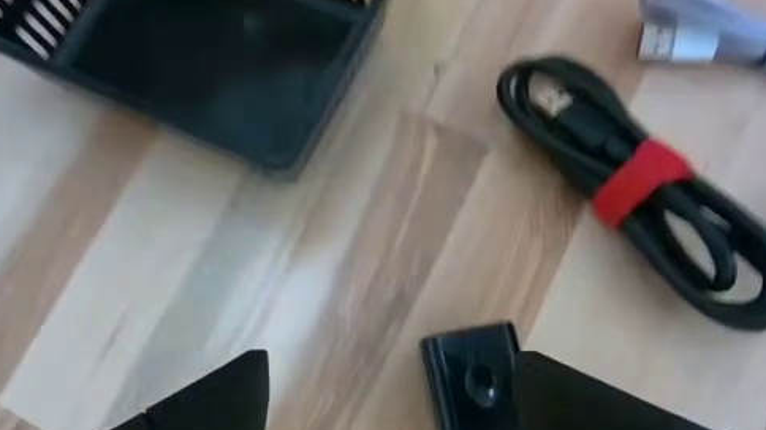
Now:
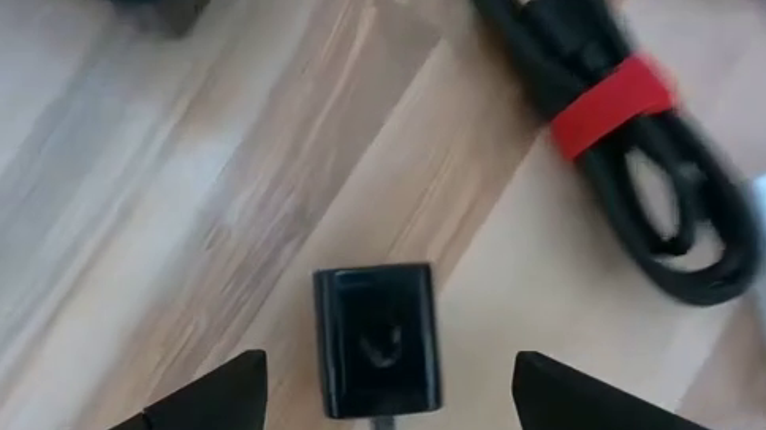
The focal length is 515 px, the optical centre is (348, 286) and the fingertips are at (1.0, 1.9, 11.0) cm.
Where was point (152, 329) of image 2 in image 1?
[293, 402]
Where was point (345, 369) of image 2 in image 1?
[455, 411]
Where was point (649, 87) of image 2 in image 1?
[666, 161]
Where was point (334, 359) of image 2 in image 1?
[446, 404]
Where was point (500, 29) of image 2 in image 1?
[536, 137]
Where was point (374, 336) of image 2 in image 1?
[476, 381]
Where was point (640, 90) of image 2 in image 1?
[659, 165]
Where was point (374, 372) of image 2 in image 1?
[480, 411]
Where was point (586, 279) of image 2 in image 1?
[650, 323]
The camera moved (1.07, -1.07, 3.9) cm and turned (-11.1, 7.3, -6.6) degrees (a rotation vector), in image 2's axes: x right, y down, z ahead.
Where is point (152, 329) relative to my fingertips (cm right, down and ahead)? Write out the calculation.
In image 1: (293, 402)
Lens distortion: small
Without the rotation = (293, 402) rotated by (11.1, -7.3, 6.6) degrees = (220, 291)
Parallax in x = 220 − 152 = 68 px
Pixels from centre = 220 − 348 = -128 px
Depth = (focal length × move right − pixels from centre × move ahead) ÷ parallax = (515 × 1.07 − (-128) × 3.9) ÷ 68 = (551.05 − (-499.2)) ÷ 68 = 1050.25 ÷ 68 = 15.4 cm
Right of the camera = (x − centre x) × depth ÷ focal length = (152 − 348) × 15.4 ÷ 515 = -5.9 cm
Down from the camera = (y − centre y) × depth ÷ focal length = (329 − 286) × 15.4 ÷ 515 = 1.3 cm
From the fingertips = (right, down, depth) − fingertips = (-5.9, 1.3, 15.4) − (1.0, 1.9, 11.0) = (-6.9, -0.6, 4.4) cm
Between the fingers? no
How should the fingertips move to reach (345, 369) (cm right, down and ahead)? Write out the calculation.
In image 1: (455, 411)
Lens distortion: small
Without the rotation = (455, 411) rotated by (11.1, -7.3, 6.6) degrees = (377, 315)
Parallax in y = 315 − 369 = -54 px
Pixels from centre = 315 − 286 = 29 px
Depth = (focal length × move down − pixels from centre × move ahead) ÷ parallax = (515 × (-1.07) − 29 × 3.9) ÷ (-54) = (-551.05 − 113.1) ÷ (-54) = -664.15 ÷ (-54) = 12.3 cm
Right of the camera = (x − centre x) × depth ÷ focal length = (345 − 348) × 12.3 ÷ 515 = -0.1 cm
Down from the camera = (y − centre y) × depth ÷ focal length = (369 − 286) × 12.3 ÷ 515 = 2.0 cm
From the fingertips = (right, down, depth) − fingertips = (-0.1, 2.0, 12.3) − (1.0, 1.9, 11.0) = (-1.1, 0.1, 1.3) cm
Between the fingers? maybe
